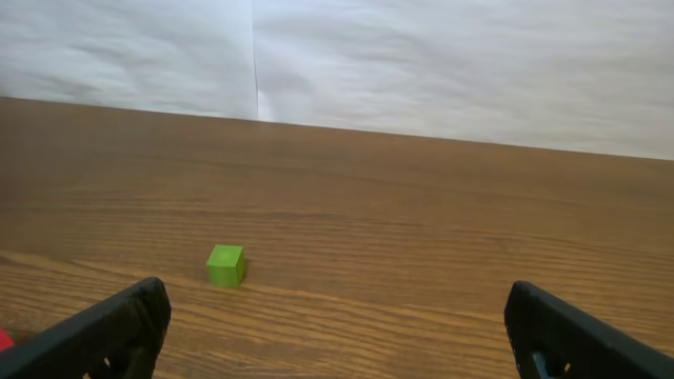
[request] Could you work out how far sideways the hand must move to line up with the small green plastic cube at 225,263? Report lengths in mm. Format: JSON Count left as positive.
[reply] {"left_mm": 110}
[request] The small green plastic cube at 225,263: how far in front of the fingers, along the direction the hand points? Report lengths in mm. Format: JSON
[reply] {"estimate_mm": 146}
